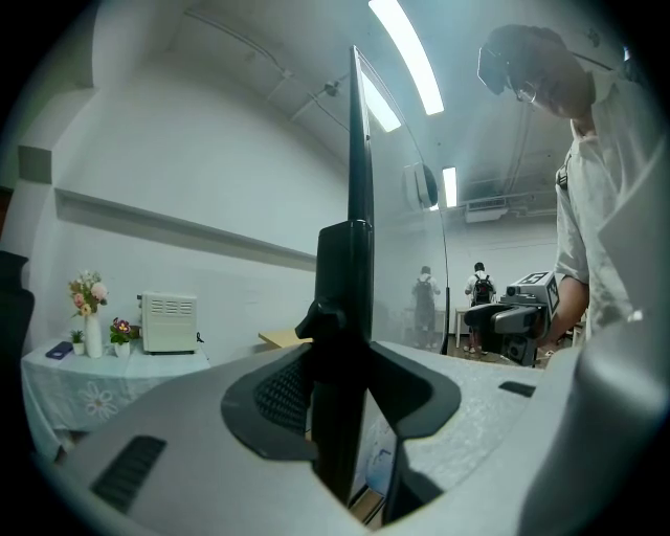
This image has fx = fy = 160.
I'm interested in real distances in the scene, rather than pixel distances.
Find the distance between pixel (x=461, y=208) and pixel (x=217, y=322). 17.4 feet
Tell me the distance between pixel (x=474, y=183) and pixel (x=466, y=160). 2.7 feet
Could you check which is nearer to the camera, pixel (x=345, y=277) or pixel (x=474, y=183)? pixel (x=345, y=277)
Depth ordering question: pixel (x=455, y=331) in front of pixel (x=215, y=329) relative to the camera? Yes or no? no
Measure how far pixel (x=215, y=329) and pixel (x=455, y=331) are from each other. 15.5 feet
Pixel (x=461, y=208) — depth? 11.3 feet
